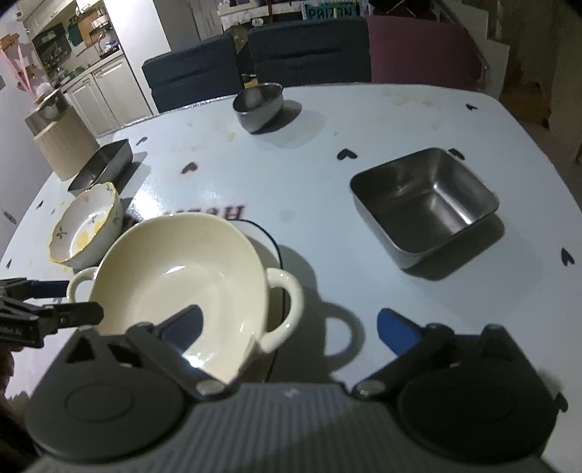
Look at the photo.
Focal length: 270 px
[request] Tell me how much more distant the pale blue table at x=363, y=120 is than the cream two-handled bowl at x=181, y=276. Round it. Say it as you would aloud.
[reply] eighteen centimetres
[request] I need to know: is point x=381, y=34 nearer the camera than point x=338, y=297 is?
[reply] no
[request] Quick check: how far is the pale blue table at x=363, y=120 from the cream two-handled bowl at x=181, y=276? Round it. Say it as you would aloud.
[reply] thirty-five centimetres
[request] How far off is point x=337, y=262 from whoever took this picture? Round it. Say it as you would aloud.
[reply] twenty-five centimetres
